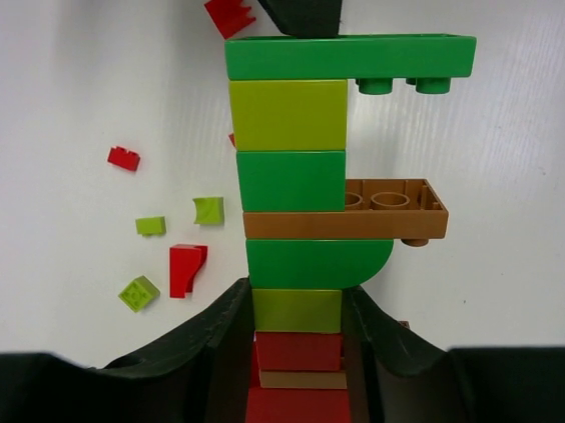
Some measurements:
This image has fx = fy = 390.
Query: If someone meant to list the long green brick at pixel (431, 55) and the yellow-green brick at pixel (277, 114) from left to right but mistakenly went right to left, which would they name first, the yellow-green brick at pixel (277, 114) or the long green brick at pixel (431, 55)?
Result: the long green brick
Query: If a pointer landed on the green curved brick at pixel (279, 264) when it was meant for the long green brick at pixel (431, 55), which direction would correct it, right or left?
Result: right
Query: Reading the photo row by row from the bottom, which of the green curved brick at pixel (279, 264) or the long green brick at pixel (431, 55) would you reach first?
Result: the green curved brick
